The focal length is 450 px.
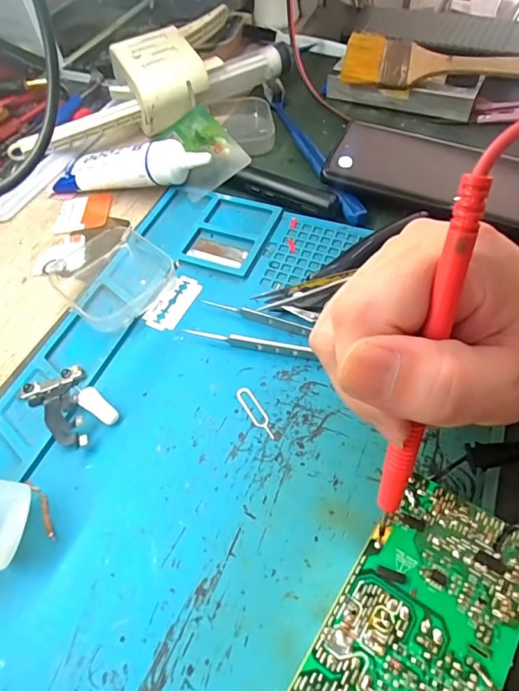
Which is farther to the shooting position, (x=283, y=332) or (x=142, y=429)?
(x=283, y=332)

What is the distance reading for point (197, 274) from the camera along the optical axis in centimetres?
29.1

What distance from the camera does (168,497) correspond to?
213 mm

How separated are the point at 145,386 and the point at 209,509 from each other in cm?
7.7

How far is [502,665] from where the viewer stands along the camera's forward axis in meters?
0.150

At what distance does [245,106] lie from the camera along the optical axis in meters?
0.395

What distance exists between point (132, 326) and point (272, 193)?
0.456 feet

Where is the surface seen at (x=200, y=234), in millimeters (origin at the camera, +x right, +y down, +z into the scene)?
(-41, -77, 312)

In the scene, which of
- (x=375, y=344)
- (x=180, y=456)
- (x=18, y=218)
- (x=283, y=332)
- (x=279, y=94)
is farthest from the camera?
(x=279, y=94)

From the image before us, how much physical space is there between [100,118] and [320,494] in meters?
0.331

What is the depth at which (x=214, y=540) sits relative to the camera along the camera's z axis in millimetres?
201

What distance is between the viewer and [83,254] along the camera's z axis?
0.307 meters

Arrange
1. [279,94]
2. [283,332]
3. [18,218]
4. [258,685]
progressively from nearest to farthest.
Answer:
[258,685] → [283,332] → [18,218] → [279,94]

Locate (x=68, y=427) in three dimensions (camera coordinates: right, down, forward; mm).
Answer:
(-98, 42, 230)

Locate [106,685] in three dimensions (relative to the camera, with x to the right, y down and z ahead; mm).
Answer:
(-59, 131, 173)

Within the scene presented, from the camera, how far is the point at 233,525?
0.669ft

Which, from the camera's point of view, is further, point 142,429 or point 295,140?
point 295,140

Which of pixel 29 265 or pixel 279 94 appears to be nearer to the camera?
pixel 29 265

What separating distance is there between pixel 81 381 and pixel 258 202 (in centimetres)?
17.3

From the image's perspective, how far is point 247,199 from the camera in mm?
326

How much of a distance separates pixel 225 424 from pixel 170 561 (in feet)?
0.221

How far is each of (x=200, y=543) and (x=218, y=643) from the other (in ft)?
0.126

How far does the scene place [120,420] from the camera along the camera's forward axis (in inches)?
9.29
